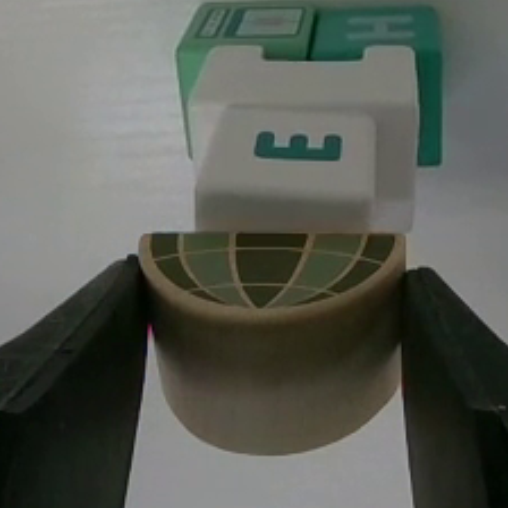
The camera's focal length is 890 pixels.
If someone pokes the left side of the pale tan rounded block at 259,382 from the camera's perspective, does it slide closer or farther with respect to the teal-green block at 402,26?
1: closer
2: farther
1
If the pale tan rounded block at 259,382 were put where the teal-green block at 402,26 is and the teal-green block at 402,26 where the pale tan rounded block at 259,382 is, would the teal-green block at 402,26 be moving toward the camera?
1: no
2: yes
2
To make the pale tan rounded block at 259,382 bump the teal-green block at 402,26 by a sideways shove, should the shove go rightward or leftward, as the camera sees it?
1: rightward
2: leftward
1
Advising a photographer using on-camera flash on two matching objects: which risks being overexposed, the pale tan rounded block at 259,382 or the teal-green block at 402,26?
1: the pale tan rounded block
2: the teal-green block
1
